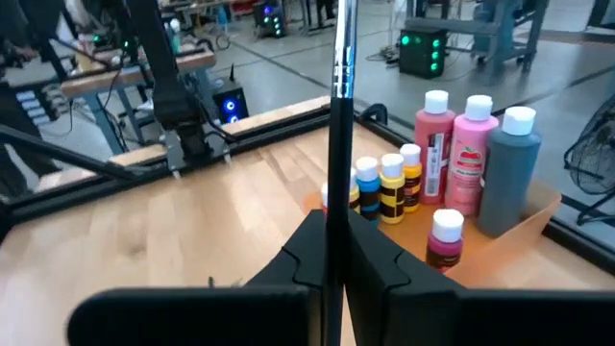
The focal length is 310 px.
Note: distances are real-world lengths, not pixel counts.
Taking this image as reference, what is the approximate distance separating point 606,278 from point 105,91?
1.929m

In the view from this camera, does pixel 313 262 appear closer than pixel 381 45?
Yes

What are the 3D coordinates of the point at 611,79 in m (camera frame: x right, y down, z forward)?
(2.724, -0.815, 2.761)

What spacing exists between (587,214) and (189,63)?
222.6 cm

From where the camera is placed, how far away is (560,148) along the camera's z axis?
6.604 feet

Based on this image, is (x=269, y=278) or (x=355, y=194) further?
(x=355, y=194)

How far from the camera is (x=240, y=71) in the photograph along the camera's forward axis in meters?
4.518

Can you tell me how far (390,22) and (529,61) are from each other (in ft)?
7.606

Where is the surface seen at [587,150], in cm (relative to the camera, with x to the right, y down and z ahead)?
(149.8, -10.9, 164.2)

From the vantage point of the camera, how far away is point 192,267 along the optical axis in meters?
0.422

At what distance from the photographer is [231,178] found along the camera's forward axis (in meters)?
0.604

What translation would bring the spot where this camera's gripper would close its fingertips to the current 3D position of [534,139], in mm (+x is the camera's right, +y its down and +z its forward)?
(233, -52, 219)

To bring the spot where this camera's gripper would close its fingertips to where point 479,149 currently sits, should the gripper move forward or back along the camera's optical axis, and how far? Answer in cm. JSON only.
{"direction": "forward", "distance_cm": 26.7}

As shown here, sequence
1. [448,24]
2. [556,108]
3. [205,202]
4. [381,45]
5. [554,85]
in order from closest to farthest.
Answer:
[205,202] < [556,108] < [554,85] < [448,24] < [381,45]

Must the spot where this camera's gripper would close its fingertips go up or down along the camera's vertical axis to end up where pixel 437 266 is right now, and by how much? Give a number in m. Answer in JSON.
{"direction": "down", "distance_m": 0.080}

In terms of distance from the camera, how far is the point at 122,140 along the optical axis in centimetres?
177.2

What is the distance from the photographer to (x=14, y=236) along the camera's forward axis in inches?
21.08

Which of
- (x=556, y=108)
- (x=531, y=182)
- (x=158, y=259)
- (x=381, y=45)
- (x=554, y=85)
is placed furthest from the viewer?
(x=381, y=45)

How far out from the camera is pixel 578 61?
3.237 meters

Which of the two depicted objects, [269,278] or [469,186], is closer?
[269,278]

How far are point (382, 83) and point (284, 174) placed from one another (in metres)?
3.127

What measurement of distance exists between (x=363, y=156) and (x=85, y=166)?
1.712ft

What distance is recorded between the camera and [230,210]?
20.43 inches

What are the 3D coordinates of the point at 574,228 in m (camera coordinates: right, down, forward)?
(0.321, 0.069, 0.369)

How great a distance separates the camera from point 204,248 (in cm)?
45.1

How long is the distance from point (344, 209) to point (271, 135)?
62.8cm

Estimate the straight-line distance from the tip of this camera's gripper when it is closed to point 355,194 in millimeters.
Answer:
288
